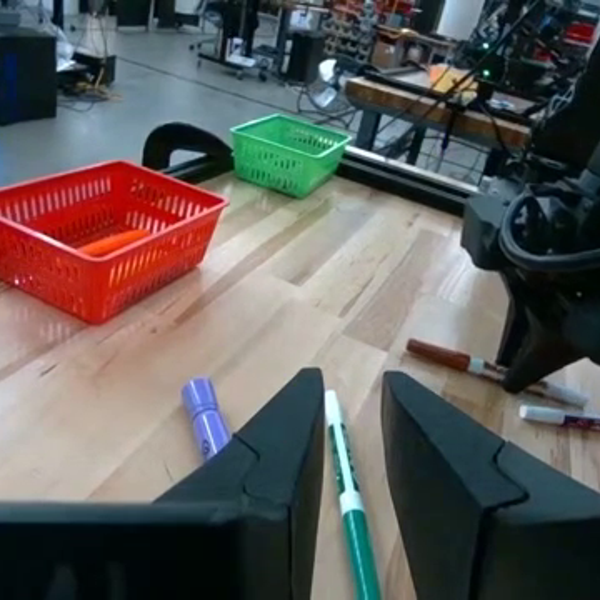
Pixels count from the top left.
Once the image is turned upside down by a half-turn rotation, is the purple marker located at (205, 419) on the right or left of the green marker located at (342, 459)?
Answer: Right.
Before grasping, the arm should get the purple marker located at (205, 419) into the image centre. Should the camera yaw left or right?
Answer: Left.
